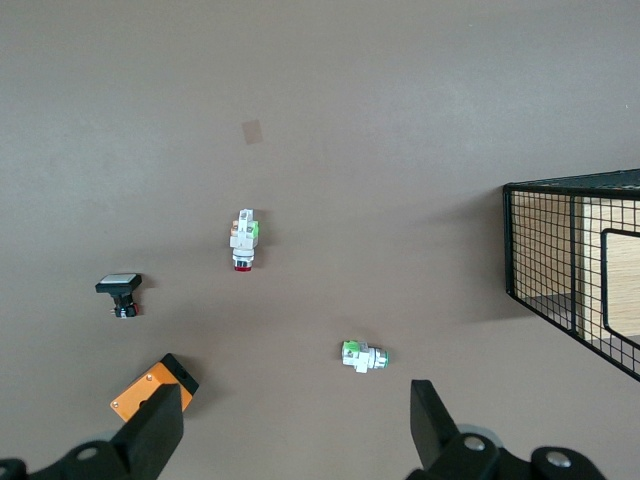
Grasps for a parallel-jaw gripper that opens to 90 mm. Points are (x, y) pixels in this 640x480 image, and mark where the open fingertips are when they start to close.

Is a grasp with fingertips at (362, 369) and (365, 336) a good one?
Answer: Yes

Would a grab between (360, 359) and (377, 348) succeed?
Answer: No

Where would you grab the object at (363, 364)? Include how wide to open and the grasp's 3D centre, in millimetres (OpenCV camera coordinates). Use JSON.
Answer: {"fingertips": [[362, 376], [364, 328]], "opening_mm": 75, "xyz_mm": [59, 157, 561]}

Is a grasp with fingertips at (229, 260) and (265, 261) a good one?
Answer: Yes

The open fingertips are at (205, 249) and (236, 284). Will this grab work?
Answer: No

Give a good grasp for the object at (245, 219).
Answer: [[228, 238], [266, 240]]

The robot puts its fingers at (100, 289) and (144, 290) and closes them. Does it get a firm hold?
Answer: Yes

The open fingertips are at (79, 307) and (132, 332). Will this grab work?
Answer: No

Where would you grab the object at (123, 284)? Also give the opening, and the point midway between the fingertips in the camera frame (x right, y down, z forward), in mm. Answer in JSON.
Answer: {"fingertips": [[89, 280], [150, 298]], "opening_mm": 90, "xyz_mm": [-291, 65, 552]}

